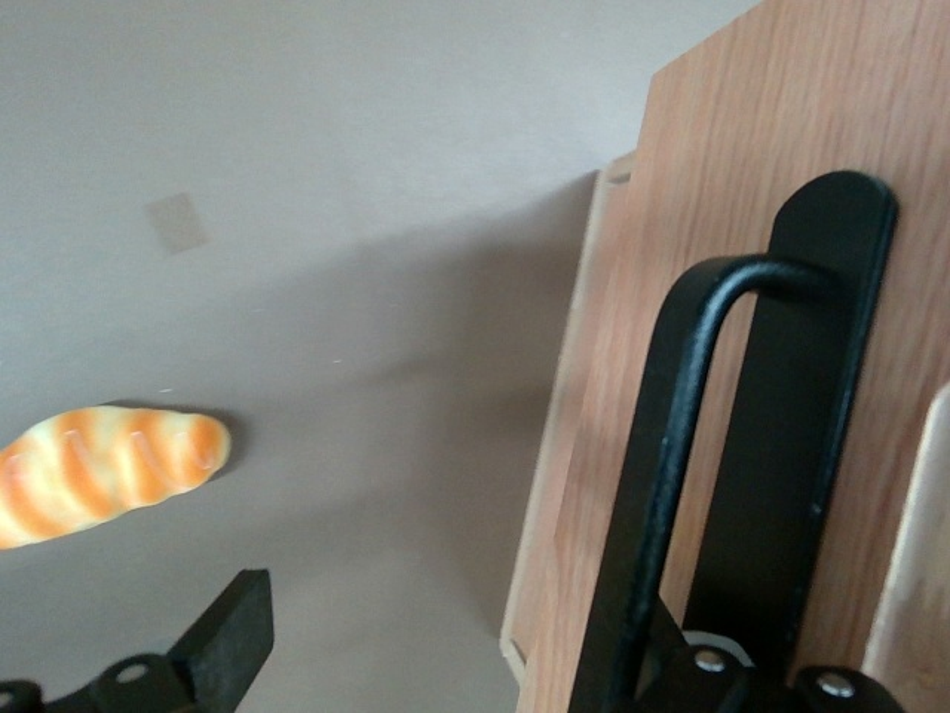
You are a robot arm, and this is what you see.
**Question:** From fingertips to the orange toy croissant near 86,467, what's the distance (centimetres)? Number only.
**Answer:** 22.3

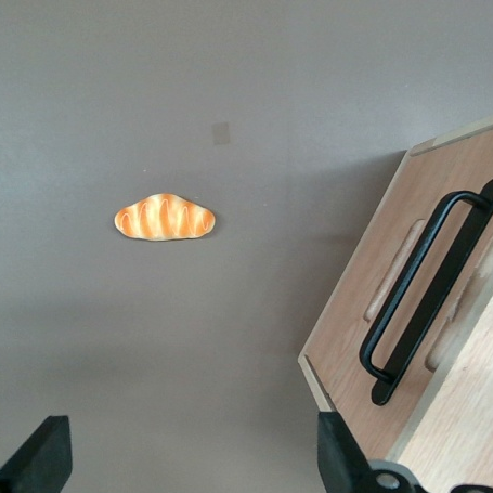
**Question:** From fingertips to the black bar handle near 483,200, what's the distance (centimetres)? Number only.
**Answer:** 28.7

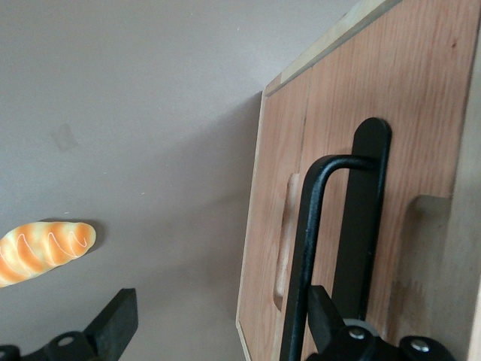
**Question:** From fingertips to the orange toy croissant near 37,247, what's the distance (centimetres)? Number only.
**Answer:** 27.9

